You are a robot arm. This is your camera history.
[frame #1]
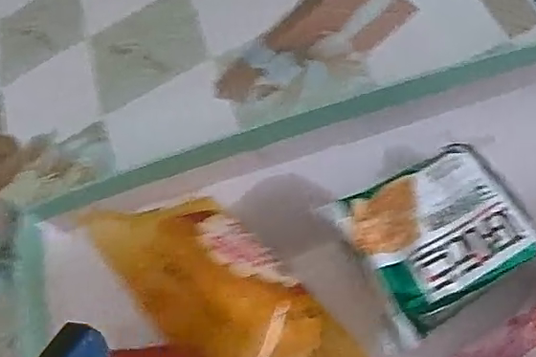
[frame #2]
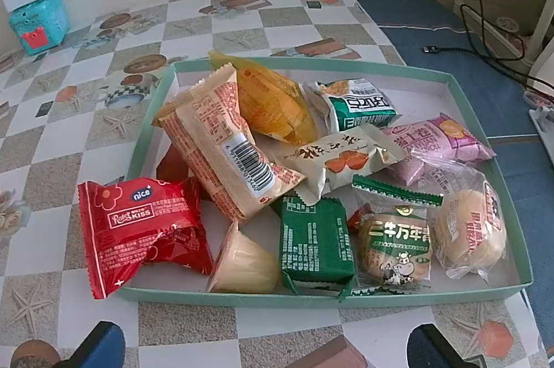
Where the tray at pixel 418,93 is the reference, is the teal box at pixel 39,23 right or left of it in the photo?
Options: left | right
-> left
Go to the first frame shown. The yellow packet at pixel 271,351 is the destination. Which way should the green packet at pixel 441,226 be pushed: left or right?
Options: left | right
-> left
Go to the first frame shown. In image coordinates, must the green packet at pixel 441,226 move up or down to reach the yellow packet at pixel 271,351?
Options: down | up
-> down
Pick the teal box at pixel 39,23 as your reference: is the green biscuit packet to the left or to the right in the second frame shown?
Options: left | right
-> right
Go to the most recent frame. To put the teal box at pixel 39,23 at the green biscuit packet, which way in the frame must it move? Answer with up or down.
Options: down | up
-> down
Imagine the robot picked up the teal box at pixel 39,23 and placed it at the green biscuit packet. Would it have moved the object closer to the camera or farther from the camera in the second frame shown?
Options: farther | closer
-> closer
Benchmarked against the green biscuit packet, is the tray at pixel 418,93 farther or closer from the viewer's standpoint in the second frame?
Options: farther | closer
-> farther
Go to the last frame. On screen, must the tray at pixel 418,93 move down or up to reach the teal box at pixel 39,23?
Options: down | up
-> up
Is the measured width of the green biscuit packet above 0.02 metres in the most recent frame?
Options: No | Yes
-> Yes
